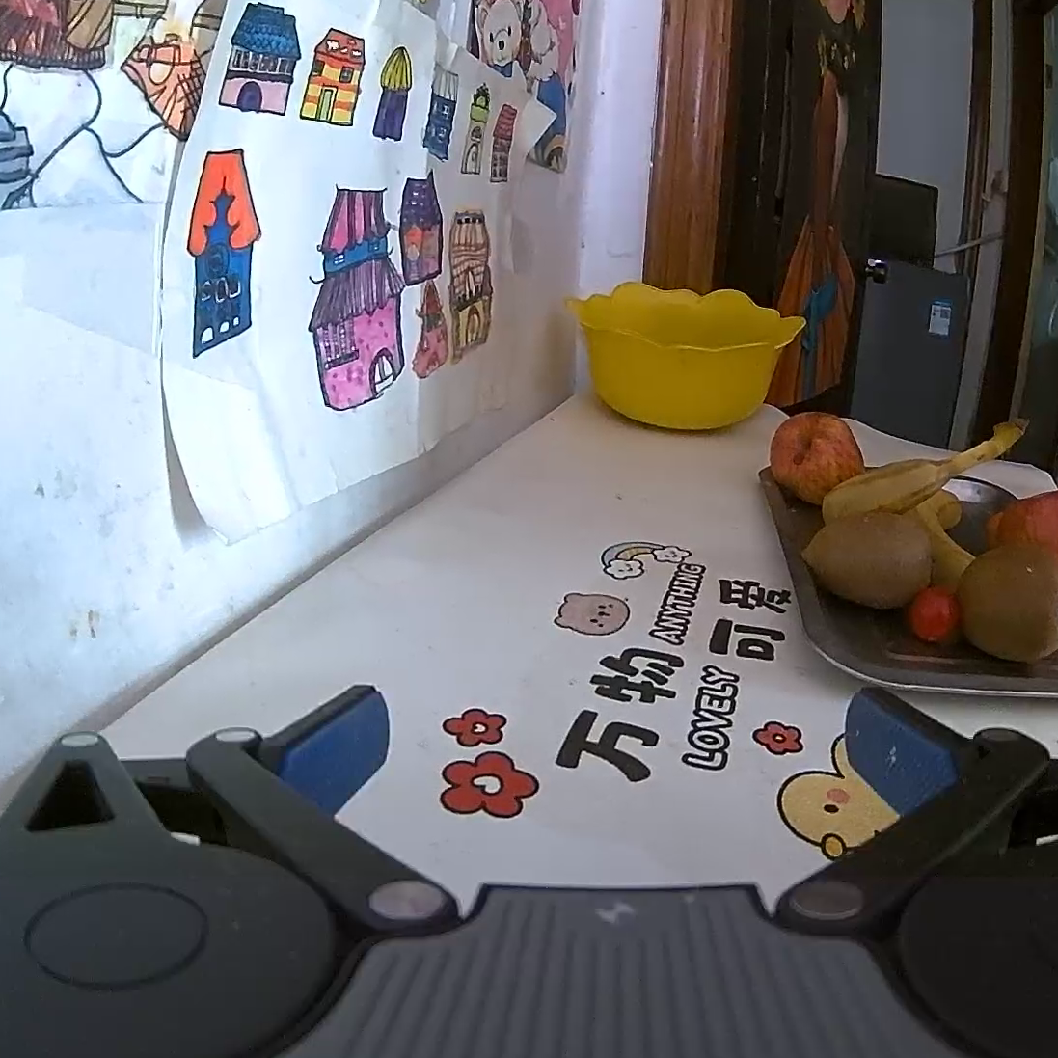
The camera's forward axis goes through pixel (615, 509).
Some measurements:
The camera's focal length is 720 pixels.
Q: Hey, could you tell me where the kiwi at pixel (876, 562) sits relative to the gripper camera? Give me x, y, z in centimeters, with the axes defined as x right, y down, z forward.
A: 12.3, 2.0, 32.9
Q: In centimeters, what is the displacement from the camera's optical center to the big red apple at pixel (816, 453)? Use the axes x right, y down, z forward.
A: 13.0, -4.5, 46.0
